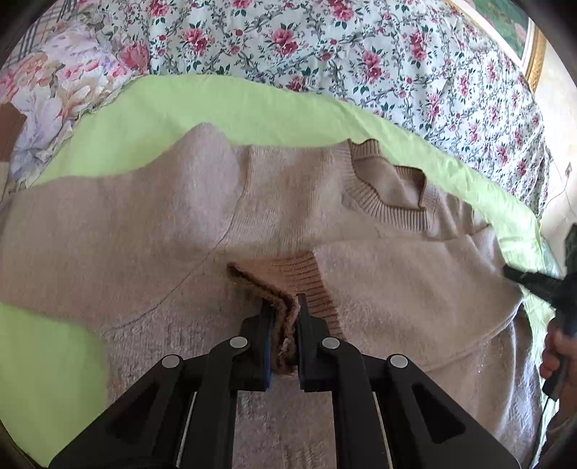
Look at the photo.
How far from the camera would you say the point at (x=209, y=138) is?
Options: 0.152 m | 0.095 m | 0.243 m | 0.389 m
0.152 m
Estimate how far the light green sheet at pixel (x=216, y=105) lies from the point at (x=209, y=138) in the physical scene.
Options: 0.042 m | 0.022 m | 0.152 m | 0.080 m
0.152 m
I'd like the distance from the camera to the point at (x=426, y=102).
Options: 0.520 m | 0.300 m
0.300 m
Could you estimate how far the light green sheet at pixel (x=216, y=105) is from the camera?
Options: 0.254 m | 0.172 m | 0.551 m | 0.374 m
0.254 m
